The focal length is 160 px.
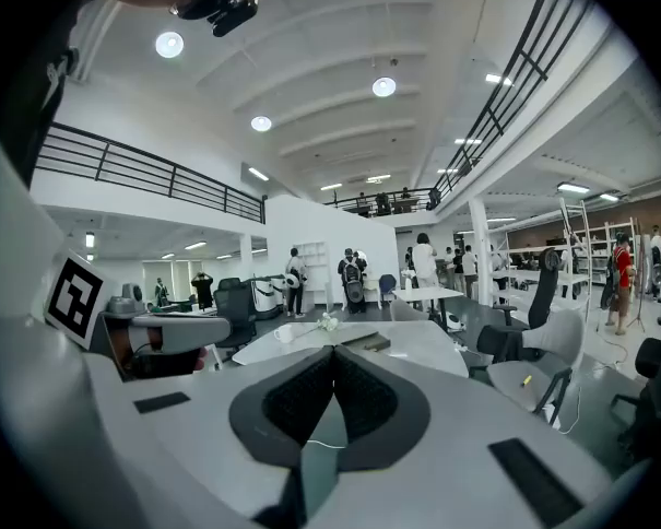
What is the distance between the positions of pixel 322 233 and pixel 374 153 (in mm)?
5246

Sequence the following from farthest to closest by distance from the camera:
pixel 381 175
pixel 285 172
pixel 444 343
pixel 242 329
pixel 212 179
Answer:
1. pixel 381 175
2. pixel 285 172
3. pixel 212 179
4. pixel 242 329
5. pixel 444 343

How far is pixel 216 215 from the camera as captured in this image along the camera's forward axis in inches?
136.04

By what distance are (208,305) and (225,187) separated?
318.5 centimetres

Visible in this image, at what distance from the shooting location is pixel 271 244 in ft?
16.916

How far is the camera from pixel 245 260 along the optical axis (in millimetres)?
4481

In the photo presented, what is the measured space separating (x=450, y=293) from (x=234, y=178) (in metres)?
6.046

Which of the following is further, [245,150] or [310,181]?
[310,181]

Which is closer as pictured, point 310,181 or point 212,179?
point 212,179

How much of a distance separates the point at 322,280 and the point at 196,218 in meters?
3.489

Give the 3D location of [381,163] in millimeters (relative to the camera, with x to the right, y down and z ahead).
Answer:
(2581, -5135, 7395)

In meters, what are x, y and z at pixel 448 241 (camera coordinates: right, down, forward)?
(4.805, -0.972, 5.832)

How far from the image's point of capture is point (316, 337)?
39.97 inches

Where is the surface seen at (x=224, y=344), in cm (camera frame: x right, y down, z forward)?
(-123.2, 92.7, 161.4)

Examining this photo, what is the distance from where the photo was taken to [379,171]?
7.985 m

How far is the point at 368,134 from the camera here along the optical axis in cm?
567.0

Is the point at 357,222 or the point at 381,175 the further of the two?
the point at 381,175

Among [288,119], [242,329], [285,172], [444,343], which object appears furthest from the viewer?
[285,172]

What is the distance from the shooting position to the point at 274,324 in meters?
3.592

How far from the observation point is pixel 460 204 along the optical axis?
3475 millimetres

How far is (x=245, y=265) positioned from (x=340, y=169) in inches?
260.33

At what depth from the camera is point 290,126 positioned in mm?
4993

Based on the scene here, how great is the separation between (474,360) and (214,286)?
30.604ft
